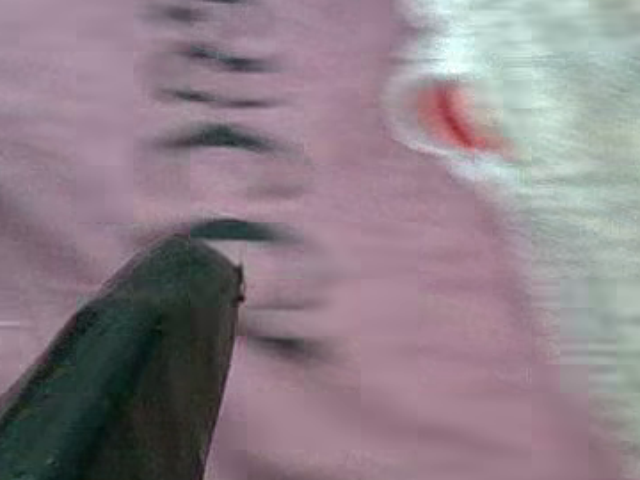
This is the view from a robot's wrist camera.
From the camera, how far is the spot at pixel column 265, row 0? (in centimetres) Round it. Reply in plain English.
From where the picture was taken, the spot at pixel column 265, row 0 is about 29 cm away.

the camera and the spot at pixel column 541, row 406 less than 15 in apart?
Yes.

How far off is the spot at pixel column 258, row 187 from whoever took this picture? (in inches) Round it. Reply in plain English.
The camera sees the spot at pixel column 258, row 187 at a depth of 8 in.

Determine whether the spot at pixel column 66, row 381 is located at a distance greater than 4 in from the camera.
No.

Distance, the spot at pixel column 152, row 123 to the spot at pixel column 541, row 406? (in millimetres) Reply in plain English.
The spot at pixel column 152, row 123 and the spot at pixel column 541, row 406 sit about 141 mm from each other.

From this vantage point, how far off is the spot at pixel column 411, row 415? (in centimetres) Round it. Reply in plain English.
Along the camera's viewing axis, the spot at pixel column 411, row 415 is 17 cm out.

